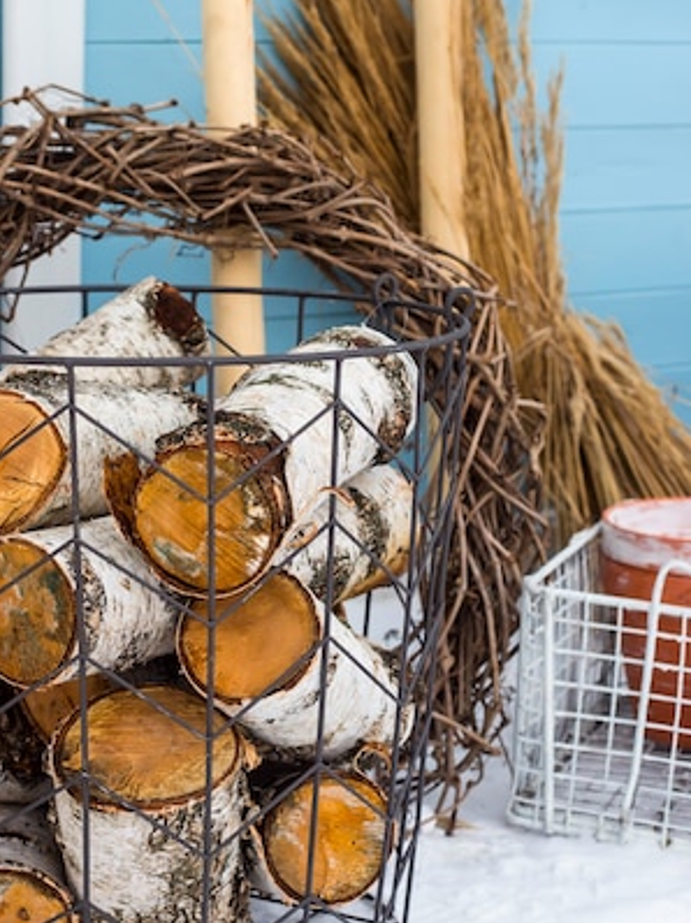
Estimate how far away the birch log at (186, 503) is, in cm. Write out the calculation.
Edge pixels: (108, 501), (290, 501)
True size ≈ 12.2 cm
Apparent size = 290 − 108 = 182 px
Focal length ≈ 1760 px
Depth = focal length × true size / apparent size = 1760 × 12.2 / 182 = 118.0 cm
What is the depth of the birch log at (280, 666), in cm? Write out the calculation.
Edge pixels: (206, 600), (373, 746)
True size ≈ 15.5 cm
Apparent size = √((373 − 206)² + (746 − 600)²) = 222 px
Depth = focal length × true size / apparent size = 1760 × 15.5 / 222 = 122.9 cm
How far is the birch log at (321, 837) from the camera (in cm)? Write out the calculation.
Edge pixels: (254, 835), (390, 834)
True size ≈ 10.5 cm
Apparent size = √((390 − 254)² + (835 − 834)²) = 136 px
Depth = focal length × true size / apparent size = 1760 × 10.5 / 136 = 135.9 cm
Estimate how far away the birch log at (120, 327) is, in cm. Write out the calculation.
Edge pixels: (10, 368), (192, 381)
True size ≈ 15.7 cm
Apparent size = √((192 − 10)² + (381 − 368)²) = 182 px
Depth = focal length × true size / apparent size = 1760 × 15.7 / 182 = 151.8 cm
